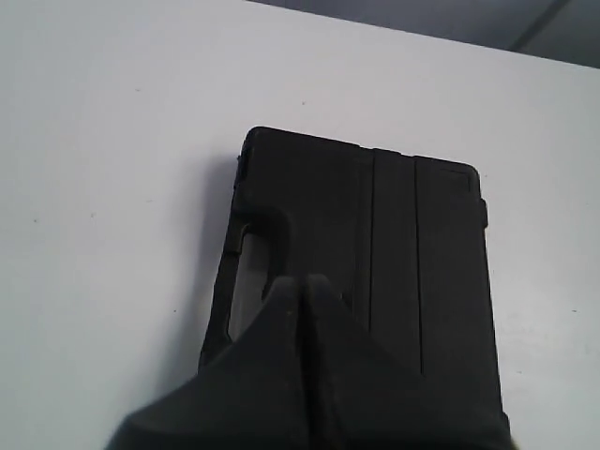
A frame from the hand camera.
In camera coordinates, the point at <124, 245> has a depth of 39.5 centimetres.
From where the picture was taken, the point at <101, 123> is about 44.2 centimetres away.
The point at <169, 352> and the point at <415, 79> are 39.4 centimetres apart.
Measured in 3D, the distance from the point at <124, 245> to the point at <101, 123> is 12.7 centimetres.
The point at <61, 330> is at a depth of 35.8 centimetres.
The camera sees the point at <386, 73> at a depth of 53.5 centimetres.
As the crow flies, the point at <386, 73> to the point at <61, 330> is 41.6 centimetres.
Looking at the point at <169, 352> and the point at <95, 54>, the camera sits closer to the point at <169, 352>.
